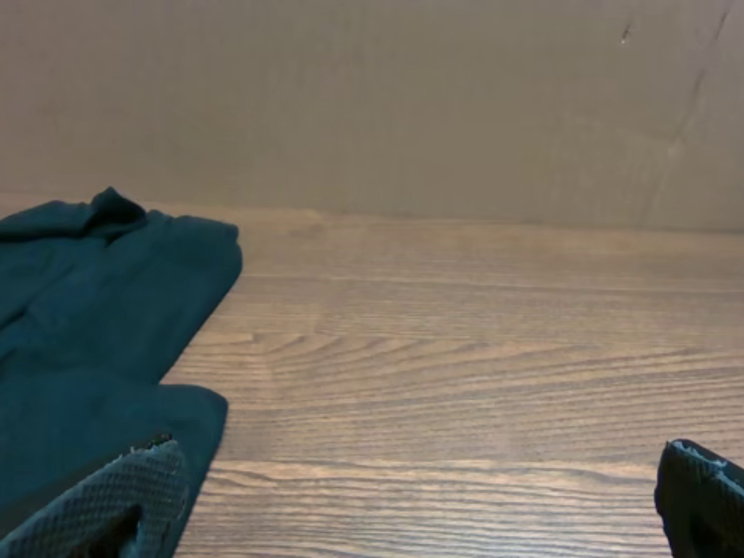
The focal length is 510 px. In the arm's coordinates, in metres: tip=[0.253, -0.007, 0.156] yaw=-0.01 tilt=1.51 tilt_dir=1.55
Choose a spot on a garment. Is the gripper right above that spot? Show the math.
Garment: at (48, 326)
Going straight down, the gripper lands: below the picture
Gap right in the picture: about -0.254 m
Gap up in the picture: about 0.229 m
Picture right, in the arm's axes = (cos(yaw), sin(yaw)) = (cos(-0.01), sin(-0.01)) = (1.000, -0.010)
Picture up, in the arm's axes = (-sin(yaw), cos(yaw)) = (0.010, 1.000)
Move = gap right * picture right + gap up * picture up = -0.254 * (1.000, -0.010) + 0.229 * (0.010, 1.000) = (-0.252, 0.232) m
New position = tip + move = (0.253, -0.007) + (-0.252, 0.232) = (0.001, 0.225) m
Distance to move = sqrt((-0.252)^2 + 0.232^2) = 0.343 m
Lined up (within 0.02 m)? 0.343 >= 0.02, so no
